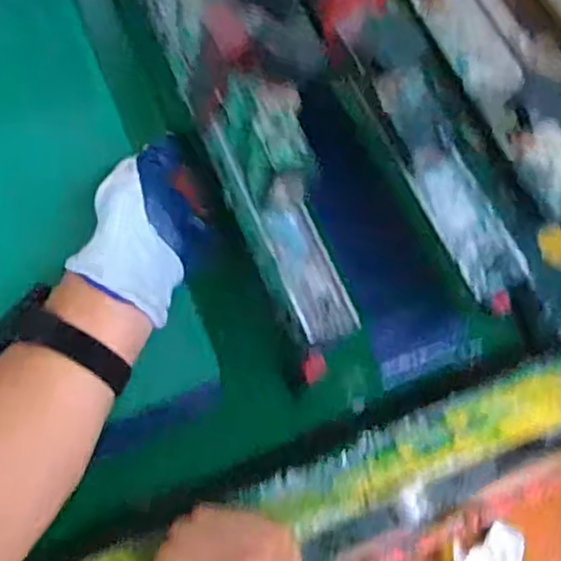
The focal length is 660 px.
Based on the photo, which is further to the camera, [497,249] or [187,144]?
[187,144]

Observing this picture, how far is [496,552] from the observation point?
737 millimetres

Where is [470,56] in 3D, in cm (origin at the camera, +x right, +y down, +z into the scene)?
(15.5, -17.9, 56.8)

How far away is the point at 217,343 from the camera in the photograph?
1.702ft

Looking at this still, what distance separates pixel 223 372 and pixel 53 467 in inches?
6.53

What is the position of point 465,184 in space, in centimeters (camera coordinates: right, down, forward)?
(12.2, -6.1, 45.0)

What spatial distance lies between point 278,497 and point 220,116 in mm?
248

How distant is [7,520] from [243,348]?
0.712ft

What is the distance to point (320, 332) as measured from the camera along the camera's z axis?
38.7 cm

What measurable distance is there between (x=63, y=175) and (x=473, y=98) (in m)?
0.365

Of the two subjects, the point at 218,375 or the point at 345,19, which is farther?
the point at 218,375

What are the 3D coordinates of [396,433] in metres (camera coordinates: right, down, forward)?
(0.079, 0.106, 0.443)

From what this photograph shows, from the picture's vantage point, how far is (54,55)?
0.639 m

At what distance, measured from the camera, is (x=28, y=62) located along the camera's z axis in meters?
0.630

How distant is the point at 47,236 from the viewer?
2.015 feet

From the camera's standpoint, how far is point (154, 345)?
511mm

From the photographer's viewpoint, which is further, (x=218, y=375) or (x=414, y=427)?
(x=218, y=375)

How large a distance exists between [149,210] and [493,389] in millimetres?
266

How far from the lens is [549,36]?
24.66 inches

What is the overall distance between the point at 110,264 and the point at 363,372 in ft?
0.696

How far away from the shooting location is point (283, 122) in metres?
0.404
